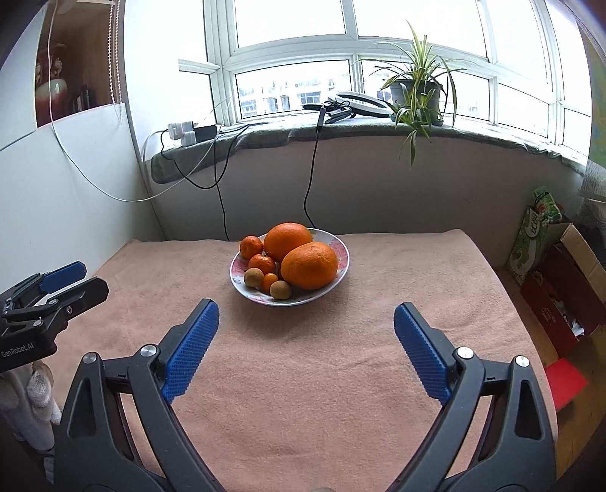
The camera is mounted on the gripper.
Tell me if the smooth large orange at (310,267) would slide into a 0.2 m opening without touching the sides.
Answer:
yes
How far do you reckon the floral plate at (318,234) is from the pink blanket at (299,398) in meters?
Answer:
0.264
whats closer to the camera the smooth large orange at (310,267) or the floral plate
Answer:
smooth large orange
